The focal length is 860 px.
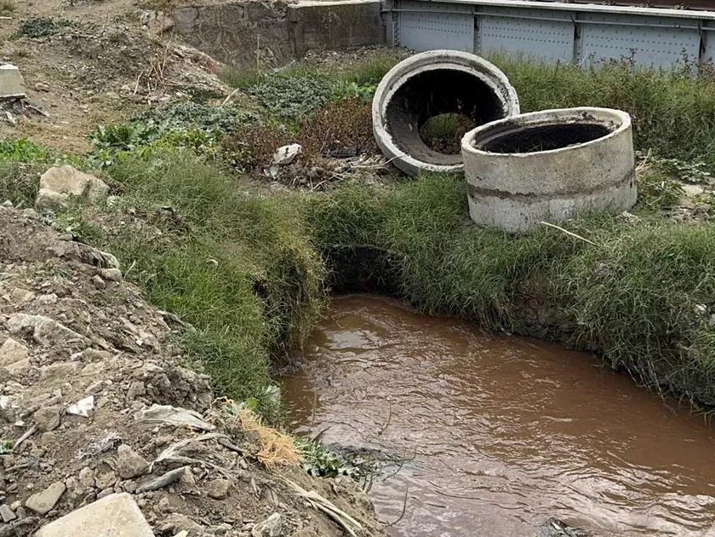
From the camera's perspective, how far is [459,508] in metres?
4.73

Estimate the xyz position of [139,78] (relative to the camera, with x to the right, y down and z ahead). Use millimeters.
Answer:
(-2518, -2185, 9911)

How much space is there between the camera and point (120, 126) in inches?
328

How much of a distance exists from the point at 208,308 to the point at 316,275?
1403 millimetres

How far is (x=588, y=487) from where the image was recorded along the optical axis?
4.92 metres

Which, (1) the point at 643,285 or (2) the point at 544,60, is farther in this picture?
(2) the point at 544,60

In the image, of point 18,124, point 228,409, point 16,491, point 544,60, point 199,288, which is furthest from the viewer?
point 544,60

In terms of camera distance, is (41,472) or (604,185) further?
(604,185)

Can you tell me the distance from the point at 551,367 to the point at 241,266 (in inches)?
93.0

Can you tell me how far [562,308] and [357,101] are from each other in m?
4.21

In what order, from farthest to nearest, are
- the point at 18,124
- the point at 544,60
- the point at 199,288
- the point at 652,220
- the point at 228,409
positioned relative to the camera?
the point at 544,60, the point at 18,124, the point at 652,220, the point at 199,288, the point at 228,409

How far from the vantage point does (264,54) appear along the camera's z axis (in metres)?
12.5

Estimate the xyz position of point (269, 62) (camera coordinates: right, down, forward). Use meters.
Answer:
(-1.28, -2.99, 12.45)

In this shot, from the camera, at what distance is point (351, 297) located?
752 centimetres

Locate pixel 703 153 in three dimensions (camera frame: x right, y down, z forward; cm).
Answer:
(313, -104, 768)

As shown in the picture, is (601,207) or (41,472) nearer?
(41,472)

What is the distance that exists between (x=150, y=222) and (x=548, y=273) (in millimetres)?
2924

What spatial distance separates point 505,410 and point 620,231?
1.67 metres

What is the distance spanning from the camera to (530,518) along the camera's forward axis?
15.2 ft

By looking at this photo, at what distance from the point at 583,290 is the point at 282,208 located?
2.54m

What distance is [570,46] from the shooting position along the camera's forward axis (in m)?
9.97

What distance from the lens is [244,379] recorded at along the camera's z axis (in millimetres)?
4859

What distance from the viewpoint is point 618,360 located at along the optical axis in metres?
5.95
